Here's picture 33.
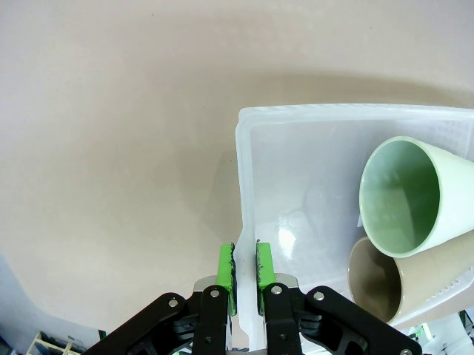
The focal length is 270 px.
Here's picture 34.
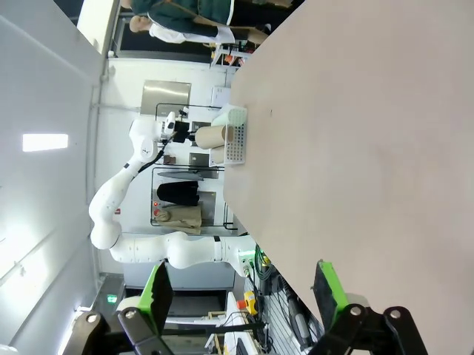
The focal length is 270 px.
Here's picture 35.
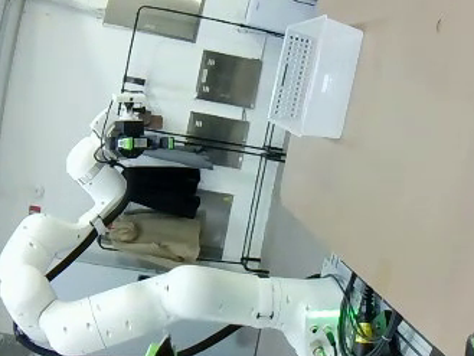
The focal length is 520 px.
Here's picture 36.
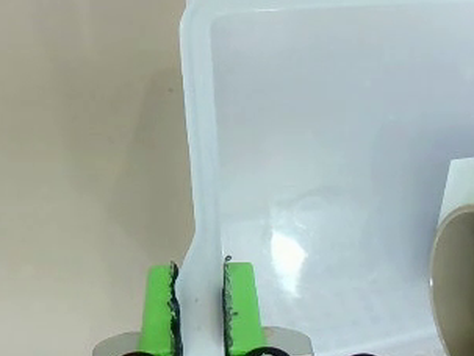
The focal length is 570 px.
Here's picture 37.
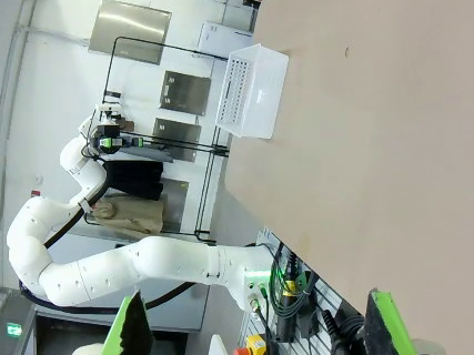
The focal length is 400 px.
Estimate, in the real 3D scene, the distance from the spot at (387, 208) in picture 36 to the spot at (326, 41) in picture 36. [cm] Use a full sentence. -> The estimated distance from the spot at (326, 41) in picture 36 to the spot at (387, 208) in picture 36 is 8.2 cm.
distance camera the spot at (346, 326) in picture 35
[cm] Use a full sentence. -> The spot at (346, 326) in picture 35 is at a depth of 99.0 cm.
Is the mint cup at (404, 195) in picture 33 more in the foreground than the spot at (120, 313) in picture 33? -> yep
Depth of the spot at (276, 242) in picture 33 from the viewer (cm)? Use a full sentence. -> Along the camera's viewing axis, the spot at (276, 242) in picture 33 is 21.2 cm out.
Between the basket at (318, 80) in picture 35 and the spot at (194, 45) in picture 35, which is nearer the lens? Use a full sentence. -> In the depth comparison of the spot at (194, 45) in picture 35 and the basket at (318, 80) in picture 35, the closer one is the basket at (318, 80) in picture 35.
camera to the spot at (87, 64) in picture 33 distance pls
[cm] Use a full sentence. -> The photo places the spot at (87, 64) in picture 33 at a depth of 19.1 cm.
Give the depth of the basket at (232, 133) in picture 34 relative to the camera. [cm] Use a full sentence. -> Seen from the camera, the basket at (232, 133) in picture 34 lies at a depth of 85.2 cm.
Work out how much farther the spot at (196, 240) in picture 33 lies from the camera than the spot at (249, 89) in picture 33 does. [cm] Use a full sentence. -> The difference in camera distance, the spot at (196, 240) in picture 33 minus the spot at (249, 89) in picture 33, is 5.6 cm.
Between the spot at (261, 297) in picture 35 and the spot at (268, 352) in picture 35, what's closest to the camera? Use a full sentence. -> Of the spot at (268, 352) in picture 35 and the spot at (261, 297) in picture 35, the one nearer the lens is the spot at (261, 297) in picture 35.
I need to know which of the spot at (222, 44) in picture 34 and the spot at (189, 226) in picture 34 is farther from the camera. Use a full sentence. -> Of the spot at (222, 44) in picture 34 and the spot at (189, 226) in picture 34, the one sitting further away is the spot at (189, 226) in picture 34.
